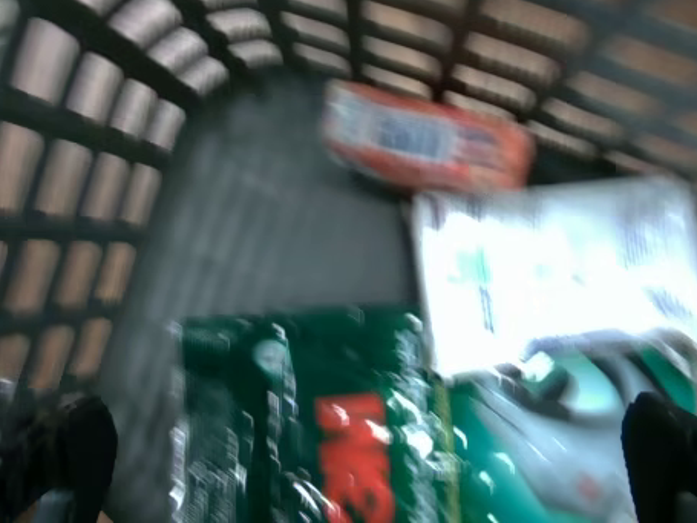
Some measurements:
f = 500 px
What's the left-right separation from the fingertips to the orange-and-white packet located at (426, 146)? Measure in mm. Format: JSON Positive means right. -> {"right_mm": 20}
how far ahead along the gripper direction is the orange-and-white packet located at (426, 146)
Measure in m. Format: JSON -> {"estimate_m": 0.107}
